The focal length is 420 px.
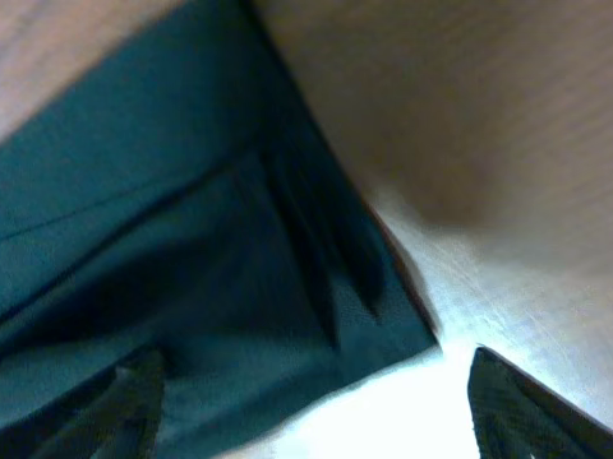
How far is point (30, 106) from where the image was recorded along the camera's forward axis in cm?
14.4

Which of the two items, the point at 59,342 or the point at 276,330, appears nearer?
the point at 276,330

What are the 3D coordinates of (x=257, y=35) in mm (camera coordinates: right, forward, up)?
(-14, 121, 57)

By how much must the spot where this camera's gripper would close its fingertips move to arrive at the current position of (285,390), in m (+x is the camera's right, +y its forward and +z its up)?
(-0.010, 0.055, -0.024)

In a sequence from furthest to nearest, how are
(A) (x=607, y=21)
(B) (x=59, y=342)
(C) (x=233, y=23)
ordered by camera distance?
1. (B) (x=59, y=342)
2. (C) (x=233, y=23)
3. (A) (x=607, y=21)

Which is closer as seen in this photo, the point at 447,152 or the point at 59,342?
the point at 447,152

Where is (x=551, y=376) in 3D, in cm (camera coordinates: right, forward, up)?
(7.6, 12.6, -4.6)

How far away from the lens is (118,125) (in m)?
0.138

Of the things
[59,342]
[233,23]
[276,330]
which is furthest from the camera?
[59,342]

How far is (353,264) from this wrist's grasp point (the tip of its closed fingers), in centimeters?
4.5

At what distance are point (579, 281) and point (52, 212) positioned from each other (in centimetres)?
17.7

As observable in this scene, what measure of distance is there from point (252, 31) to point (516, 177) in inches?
3.42

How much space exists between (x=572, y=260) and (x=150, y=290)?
0.138 m

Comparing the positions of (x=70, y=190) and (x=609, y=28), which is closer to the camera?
(x=609, y=28)

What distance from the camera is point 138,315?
0.156 m

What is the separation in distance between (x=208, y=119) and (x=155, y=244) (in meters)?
0.048

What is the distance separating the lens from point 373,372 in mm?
140

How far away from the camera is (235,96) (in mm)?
127

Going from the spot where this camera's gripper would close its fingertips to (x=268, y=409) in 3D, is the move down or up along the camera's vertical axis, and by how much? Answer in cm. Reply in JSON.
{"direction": "down", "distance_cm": 3.2}

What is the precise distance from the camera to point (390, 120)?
0.388ft

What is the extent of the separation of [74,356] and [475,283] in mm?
155

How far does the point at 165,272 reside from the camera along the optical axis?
14.8 cm

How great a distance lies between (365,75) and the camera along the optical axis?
11.7 cm

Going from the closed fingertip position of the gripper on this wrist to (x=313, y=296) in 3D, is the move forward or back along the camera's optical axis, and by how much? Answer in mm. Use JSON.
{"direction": "forward", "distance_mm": 42}

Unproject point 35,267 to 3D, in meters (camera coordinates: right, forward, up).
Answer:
(-0.104, 0.161, -0.014)

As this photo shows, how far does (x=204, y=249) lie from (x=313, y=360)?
0.053 metres

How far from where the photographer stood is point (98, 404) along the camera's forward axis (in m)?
0.069
